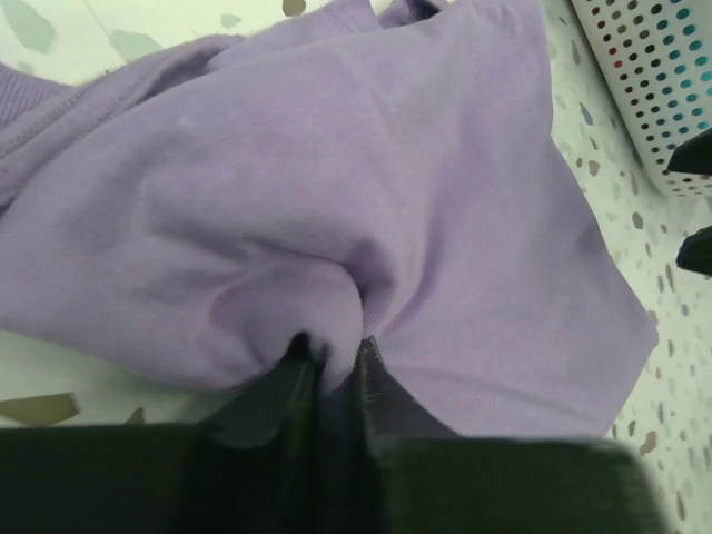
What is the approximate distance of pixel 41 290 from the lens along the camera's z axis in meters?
0.09

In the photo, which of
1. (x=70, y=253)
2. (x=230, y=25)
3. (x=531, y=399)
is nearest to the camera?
(x=70, y=253)

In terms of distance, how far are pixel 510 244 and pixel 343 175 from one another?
0.346 ft

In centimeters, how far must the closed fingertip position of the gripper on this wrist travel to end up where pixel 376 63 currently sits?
9.8

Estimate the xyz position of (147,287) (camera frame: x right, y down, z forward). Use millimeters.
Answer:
(-51, 4, 102)

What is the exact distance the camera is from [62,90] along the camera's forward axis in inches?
4.22

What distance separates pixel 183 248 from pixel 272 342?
3.3 centimetres

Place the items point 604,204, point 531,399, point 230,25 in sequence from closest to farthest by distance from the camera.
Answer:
point 230,25
point 531,399
point 604,204

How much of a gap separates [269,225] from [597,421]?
200 mm

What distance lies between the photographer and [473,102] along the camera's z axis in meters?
0.20

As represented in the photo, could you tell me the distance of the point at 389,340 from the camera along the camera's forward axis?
0.512 feet

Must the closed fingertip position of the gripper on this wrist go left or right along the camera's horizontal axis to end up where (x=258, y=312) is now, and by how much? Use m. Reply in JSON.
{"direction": "left", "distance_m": 0.020}

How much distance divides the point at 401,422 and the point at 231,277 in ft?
0.20

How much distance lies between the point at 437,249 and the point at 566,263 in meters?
0.10

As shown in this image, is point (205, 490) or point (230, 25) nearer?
point (205, 490)

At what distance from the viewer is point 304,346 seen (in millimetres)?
121

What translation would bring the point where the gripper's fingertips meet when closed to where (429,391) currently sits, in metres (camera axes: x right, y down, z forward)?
(0.034, 0.021, 0.016)

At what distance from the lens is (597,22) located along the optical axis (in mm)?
333

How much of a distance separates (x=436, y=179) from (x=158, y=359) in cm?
12.1

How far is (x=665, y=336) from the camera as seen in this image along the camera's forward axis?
13.71 inches

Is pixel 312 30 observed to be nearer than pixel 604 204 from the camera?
Yes

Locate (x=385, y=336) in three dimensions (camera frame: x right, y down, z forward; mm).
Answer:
(8, 23, 155)

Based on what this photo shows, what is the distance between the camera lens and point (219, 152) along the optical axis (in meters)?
0.11

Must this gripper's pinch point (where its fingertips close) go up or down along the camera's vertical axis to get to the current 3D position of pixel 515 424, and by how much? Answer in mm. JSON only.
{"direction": "down", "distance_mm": 42}

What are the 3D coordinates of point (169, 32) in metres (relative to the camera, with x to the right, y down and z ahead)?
(-0.064, -0.079, 0.143)

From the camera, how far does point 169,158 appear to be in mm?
106

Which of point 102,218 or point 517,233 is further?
point 517,233
